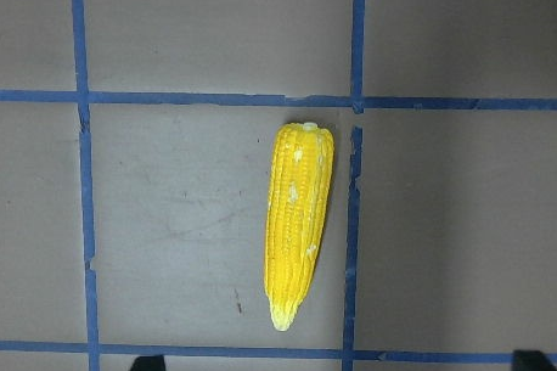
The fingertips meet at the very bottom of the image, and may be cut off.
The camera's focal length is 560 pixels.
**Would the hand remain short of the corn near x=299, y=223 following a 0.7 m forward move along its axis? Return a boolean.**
false

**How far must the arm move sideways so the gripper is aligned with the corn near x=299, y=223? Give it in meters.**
left by 0.007 m

